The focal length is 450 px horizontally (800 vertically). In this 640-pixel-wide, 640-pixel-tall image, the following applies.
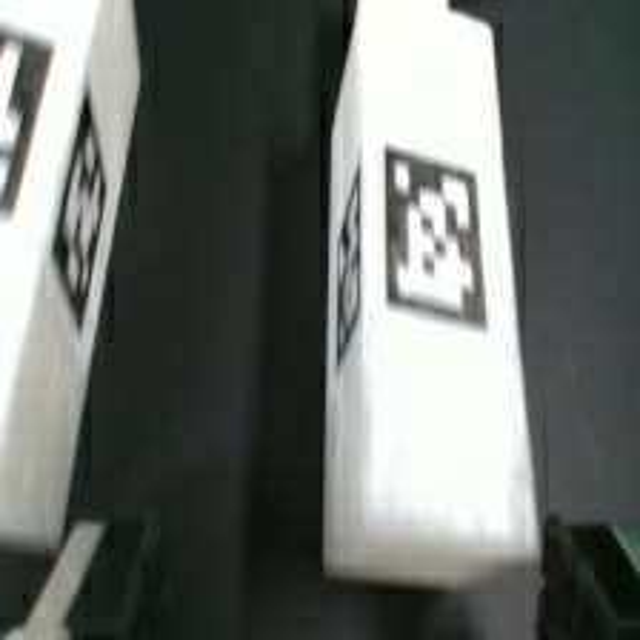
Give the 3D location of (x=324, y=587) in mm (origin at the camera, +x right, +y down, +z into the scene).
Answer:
(0, 32, 94)

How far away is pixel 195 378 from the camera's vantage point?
0.323ft

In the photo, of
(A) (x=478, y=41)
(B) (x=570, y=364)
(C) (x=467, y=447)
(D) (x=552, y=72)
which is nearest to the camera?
(C) (x=467, y=447)

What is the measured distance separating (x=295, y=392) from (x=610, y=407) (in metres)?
0.085

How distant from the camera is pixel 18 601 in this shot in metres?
0.082

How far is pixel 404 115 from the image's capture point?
3.52 inches

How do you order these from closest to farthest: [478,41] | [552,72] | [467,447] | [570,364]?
[467,447] < [478,41] < [570,364] < [552,72]

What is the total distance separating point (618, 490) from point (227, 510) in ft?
0.322

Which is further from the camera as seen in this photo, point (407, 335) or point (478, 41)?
point (478, 41)

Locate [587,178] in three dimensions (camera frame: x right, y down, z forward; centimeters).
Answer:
(8.1, -2.4, 14.0)

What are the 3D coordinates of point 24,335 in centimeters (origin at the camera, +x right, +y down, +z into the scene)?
(-4.4, 0.2, 6.6)

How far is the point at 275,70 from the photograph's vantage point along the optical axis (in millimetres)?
124

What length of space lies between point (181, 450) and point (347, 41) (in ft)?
0.261

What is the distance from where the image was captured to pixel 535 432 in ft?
0.375

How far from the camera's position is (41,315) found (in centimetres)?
7.1

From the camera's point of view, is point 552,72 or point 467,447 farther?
point 552,72

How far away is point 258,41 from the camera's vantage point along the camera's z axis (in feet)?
0.409

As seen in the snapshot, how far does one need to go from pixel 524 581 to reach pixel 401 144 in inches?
2.51

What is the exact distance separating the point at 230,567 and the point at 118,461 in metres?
0.025

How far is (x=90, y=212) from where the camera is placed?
3.44 inches

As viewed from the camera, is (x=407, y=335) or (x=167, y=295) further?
(x=167, y=295)

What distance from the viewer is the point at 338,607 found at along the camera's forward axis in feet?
0.308

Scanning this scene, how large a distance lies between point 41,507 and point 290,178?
67 mm
